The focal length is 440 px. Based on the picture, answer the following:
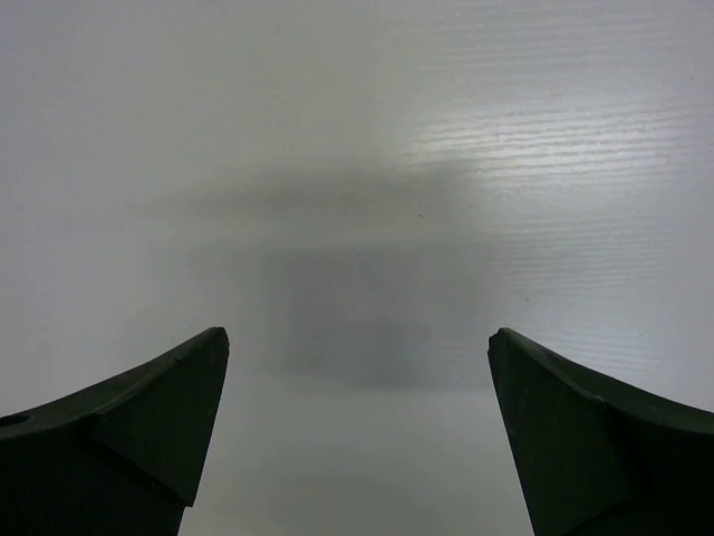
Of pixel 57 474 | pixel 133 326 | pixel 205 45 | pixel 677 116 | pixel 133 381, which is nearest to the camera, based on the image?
pixel 57 474

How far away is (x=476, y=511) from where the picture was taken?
279mm

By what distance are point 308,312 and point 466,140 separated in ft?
0.443

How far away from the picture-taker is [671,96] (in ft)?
0.699

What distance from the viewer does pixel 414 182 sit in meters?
0.243

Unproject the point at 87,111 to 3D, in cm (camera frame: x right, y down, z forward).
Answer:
(-17.2, -10.1, 26.9)

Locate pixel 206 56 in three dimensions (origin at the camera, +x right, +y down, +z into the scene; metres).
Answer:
(-0.091, -0.124, 0.249)

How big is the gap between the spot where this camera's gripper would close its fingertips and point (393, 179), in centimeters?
12.2

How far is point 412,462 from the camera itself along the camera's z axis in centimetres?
27.9

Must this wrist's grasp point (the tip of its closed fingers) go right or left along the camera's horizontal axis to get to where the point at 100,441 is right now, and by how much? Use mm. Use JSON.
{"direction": "left", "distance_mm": 44}

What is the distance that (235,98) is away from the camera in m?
0.251

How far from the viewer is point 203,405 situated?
125 mm

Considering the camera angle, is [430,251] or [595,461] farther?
[430,251]

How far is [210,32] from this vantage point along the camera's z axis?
0.246m

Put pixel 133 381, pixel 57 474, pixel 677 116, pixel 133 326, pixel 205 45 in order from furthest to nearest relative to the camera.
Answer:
pixel 133 326, pixel 205 45, pixel 677 116, pixel 133 381, pixel 57 474

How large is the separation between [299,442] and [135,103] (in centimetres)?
23.7

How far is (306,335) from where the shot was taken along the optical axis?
273mm

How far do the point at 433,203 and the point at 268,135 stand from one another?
0.336 ft

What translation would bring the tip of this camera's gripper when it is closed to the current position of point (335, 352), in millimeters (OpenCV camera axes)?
(-16, 27, 123)

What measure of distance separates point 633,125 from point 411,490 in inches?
9.78

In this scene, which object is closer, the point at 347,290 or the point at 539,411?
the point at 539,411

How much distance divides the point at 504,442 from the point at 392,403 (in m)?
0.072

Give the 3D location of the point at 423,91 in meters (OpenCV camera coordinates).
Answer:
(0.031, -0.097, 0.233)

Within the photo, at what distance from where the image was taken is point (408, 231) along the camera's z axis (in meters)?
0.249

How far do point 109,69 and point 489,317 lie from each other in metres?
0.269

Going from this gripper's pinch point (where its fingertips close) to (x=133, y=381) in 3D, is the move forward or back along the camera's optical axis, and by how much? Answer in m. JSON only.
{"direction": "back", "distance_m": 0.052}

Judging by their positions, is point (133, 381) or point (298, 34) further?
point (298, 34)
